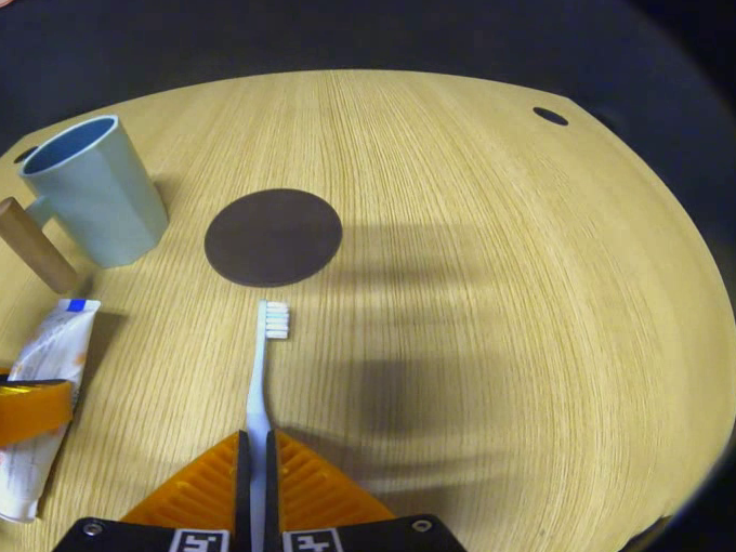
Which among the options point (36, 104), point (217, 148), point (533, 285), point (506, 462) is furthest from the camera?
point (36, 104)

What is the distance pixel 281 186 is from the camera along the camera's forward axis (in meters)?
0.257

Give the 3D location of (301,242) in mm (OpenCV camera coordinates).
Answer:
(-42, -24, 220)

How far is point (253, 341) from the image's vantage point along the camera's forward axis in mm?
172

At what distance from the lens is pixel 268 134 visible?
1.025 ft

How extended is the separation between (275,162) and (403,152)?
0.379 ft

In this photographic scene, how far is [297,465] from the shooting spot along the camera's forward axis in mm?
109

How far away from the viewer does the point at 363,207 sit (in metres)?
0.246

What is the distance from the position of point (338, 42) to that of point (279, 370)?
52.7cm

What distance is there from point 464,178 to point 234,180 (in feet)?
0.641

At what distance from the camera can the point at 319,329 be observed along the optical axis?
7.20 inches

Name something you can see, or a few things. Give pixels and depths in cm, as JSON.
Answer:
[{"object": "dark round coaster", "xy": [273, 237], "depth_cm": 22.0}, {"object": "white toothbrush", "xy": [262, 367], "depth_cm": 15.9}, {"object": "wooden desktop", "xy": [509, 325], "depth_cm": 19.4}, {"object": "toothpaste tube", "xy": [54, 349], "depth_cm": 11.7}, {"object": "cup", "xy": [93, 189], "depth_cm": 14.0}]

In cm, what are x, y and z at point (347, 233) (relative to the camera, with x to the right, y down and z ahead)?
(-1.2, -3.2, 22.8)

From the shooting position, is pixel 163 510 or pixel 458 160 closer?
pixel 163 510

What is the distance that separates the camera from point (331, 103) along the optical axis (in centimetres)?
36.8

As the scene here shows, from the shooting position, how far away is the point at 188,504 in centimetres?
7.3

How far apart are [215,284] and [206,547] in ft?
0.561

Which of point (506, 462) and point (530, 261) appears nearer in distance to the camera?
point (506, 462)
